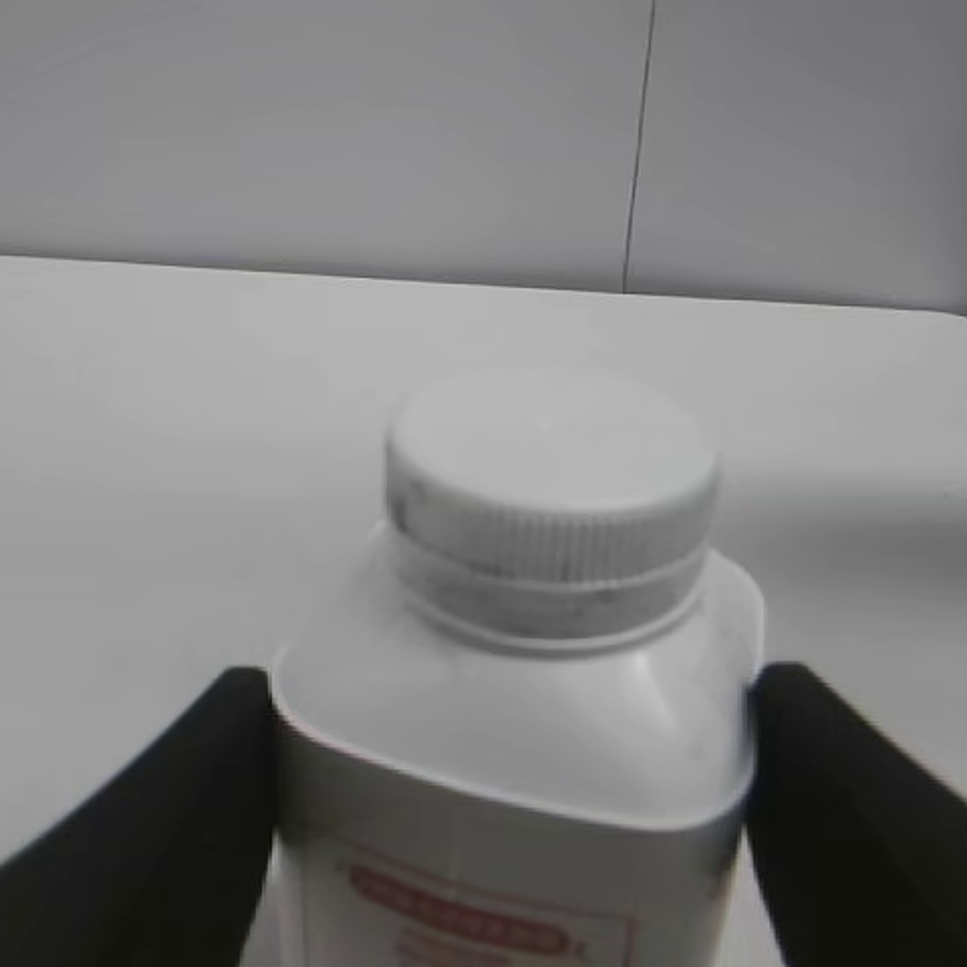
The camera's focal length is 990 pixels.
the bottle @ (512, 808) distance from fingertips (metres): 0.028
